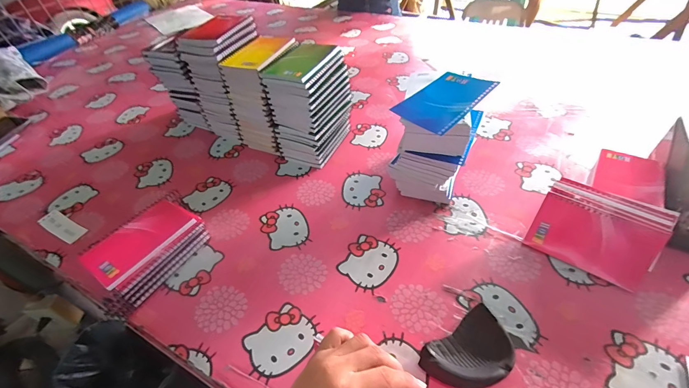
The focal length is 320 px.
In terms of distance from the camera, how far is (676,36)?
166.9cm

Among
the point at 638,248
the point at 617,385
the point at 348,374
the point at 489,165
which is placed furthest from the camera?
the point at 489,165

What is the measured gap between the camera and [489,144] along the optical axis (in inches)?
24.14

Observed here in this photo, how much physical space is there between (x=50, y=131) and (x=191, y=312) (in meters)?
0.664

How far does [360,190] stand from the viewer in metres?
0.553

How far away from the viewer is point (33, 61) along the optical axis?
3.413ft

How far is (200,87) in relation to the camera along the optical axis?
634mm

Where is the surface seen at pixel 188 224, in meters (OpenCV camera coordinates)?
(-0.223, 0.044, 0.458)

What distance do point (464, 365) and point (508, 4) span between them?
2.496 m

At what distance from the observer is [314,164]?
59.5 centimetres

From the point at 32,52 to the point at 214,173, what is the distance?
988 millimetres

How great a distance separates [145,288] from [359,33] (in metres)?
0.972

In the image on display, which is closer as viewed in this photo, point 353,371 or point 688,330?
point 353,371

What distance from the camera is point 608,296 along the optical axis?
393 mm

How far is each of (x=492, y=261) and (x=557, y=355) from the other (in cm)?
12.6

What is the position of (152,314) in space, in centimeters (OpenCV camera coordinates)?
(-25.4, 16.0, 42.4)

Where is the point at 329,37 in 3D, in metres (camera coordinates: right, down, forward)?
(-0.051, -0.514, 1.050)

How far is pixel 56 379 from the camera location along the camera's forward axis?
841 mm

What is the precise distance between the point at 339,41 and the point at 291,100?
595mm

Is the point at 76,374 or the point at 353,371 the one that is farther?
the point at 76,374

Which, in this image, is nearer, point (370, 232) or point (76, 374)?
point (370, 232)

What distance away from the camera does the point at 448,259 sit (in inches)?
17.59

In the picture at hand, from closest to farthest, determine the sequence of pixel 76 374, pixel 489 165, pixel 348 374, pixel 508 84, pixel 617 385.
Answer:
pixel 348 374, pixel 617 385, pixel 489 165, pixel 508 84, pixel 76 374
